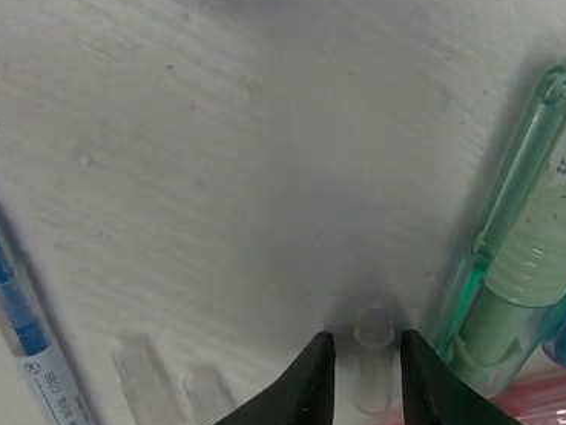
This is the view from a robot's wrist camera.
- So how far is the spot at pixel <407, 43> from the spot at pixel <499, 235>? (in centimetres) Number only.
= 4.1
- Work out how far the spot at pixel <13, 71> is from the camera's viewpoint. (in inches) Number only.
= 4.9
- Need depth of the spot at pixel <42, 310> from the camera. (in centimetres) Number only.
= 15.3
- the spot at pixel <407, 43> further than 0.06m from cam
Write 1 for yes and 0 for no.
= 1
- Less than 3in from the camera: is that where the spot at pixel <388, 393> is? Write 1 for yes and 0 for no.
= 0
